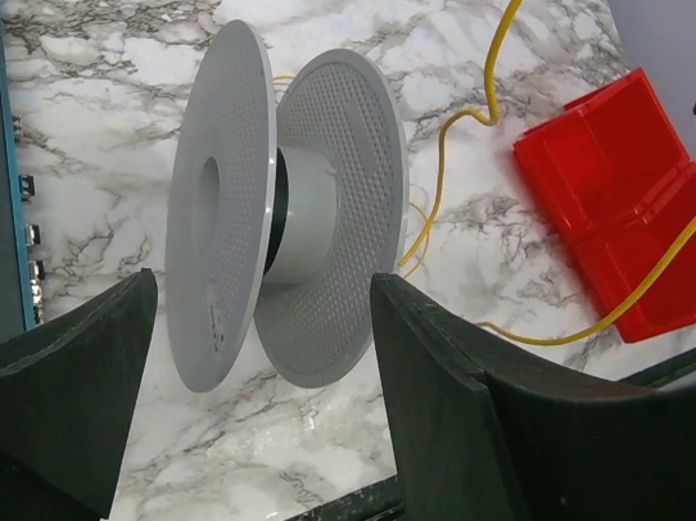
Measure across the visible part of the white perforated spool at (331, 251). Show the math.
Real span ≈ 17.9 cm
Edge pixels: (316, 387), (354, 53)
Span in pixels = sqrt((354 - 316)^2 + (387 - 53)^2) = 336 px
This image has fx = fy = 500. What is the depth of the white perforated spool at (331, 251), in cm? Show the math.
Distance from the camera = focal length * real span / span in pixels = 500 * 17.9 / 336 = 26.6 cm
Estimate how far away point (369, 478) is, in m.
0.394
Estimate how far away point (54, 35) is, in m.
0.371
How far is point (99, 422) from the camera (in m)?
0.108
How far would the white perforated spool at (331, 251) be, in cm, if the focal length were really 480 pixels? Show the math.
Distance from the camera = focal length * real span / span in pixels = 480 * 17.9 / 336 = 25.6 cm
